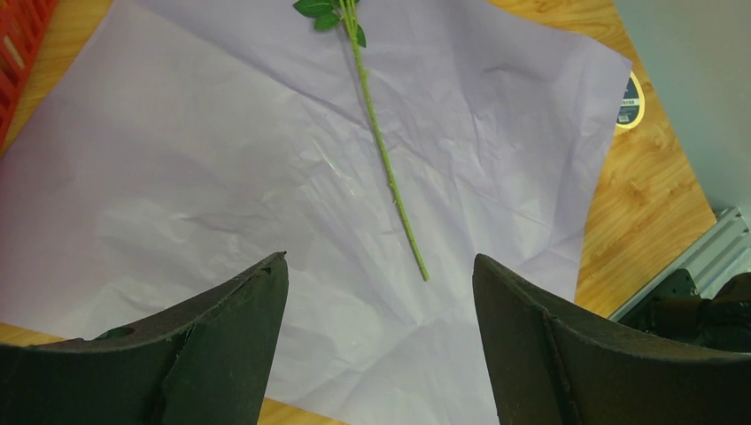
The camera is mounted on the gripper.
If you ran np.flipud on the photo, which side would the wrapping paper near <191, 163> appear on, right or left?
left

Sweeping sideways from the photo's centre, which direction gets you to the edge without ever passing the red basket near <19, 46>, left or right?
right

